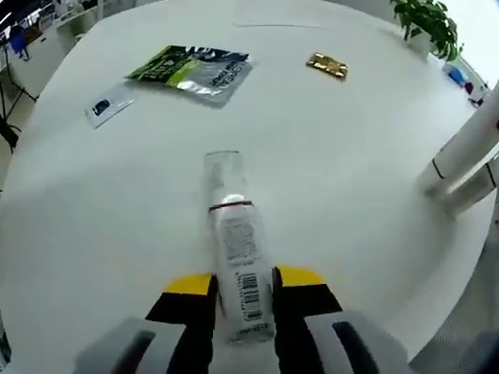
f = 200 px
Report the depth value at the bottle. Report lengths in cm. No need to be exact. -> 10
Determine the physical width of the bottle. Report lengths in cm. No need to be exact. -> 3
